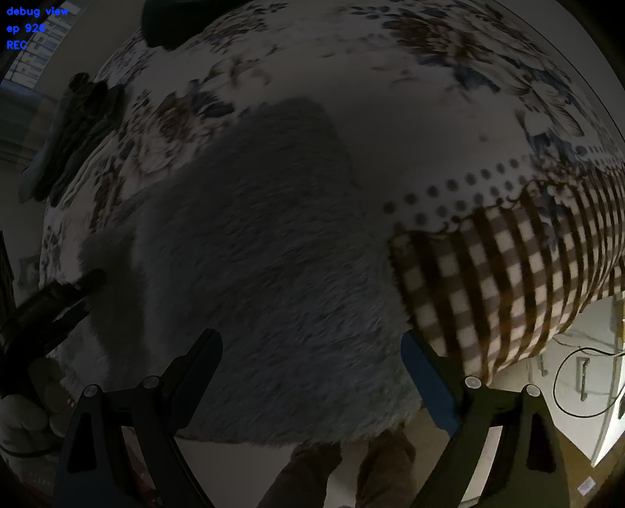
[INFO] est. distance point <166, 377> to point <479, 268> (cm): 23.5
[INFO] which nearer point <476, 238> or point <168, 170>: point <476, 238>
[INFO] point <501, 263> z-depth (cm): 17.0
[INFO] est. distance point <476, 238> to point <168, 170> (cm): 40.7
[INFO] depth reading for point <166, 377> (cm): 6.8
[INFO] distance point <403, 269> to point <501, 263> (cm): 10.0
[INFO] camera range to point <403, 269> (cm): 19.9
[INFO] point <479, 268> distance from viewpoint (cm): 17.7
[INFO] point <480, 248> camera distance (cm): 17.8
